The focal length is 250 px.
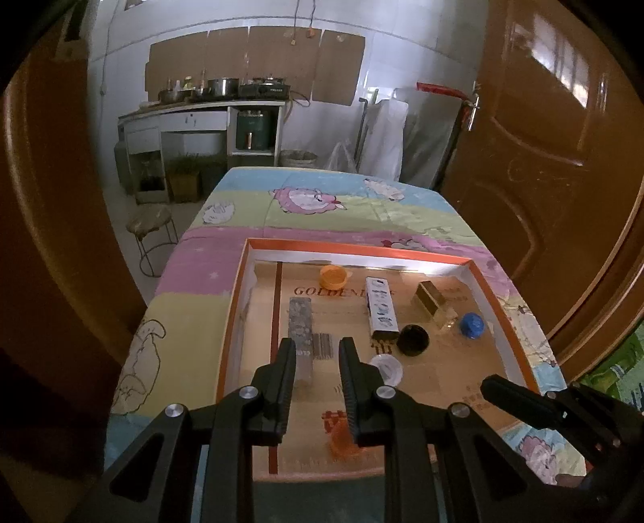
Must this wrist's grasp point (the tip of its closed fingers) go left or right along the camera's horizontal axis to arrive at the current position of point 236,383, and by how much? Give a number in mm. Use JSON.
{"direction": "left", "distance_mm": 65}

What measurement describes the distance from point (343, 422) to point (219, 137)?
1.903 meters

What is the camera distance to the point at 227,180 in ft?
1.494

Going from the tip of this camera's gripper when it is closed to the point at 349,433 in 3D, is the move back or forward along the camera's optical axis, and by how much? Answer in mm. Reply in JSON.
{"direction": "forward", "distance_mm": 20}

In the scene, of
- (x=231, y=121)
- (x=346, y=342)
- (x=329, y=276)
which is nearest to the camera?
(x=346, y=342)

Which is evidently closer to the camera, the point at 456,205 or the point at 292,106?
the point at 456,205

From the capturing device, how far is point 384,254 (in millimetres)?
287

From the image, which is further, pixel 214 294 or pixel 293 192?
pixel 293 192

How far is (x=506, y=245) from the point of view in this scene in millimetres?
618

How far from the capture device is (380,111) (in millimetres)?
1107

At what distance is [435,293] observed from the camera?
25.5cm

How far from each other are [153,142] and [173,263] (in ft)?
5.418

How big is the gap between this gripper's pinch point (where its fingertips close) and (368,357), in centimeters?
9.5

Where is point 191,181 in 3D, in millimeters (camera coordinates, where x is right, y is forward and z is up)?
(-902, 1477, 709)

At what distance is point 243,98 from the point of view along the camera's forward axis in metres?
1.148

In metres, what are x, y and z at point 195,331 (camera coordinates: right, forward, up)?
(-0.113, 0.203, -0.046)

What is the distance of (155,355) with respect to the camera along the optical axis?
0.177 meters

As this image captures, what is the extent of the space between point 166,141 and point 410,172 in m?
1.702

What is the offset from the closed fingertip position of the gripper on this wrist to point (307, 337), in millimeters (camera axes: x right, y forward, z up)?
(-9, 63, -10)

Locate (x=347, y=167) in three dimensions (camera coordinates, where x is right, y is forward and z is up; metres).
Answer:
(0.152, 1.220, 0.608)

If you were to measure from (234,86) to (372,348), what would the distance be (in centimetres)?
173.5

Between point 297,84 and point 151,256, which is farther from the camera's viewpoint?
point 297,84

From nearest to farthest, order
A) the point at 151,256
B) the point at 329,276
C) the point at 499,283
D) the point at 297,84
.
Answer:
the point at 329,276 → the point at 499,283 → the point at 151,256 → the point at 297,84

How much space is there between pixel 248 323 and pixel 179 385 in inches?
3.34

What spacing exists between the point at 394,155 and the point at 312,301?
1.307 m

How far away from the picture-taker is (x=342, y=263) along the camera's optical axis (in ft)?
0.951

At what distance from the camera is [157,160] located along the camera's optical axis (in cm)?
136.9
